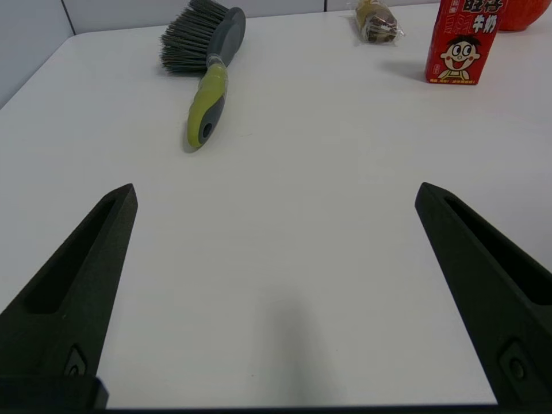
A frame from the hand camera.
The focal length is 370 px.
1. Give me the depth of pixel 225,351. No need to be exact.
About 191 mm
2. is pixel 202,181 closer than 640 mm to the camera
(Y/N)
Y
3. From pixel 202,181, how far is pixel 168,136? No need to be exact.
About 83 mm
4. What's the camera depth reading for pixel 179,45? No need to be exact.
About 414 mm
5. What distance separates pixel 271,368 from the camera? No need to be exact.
About 184 mm
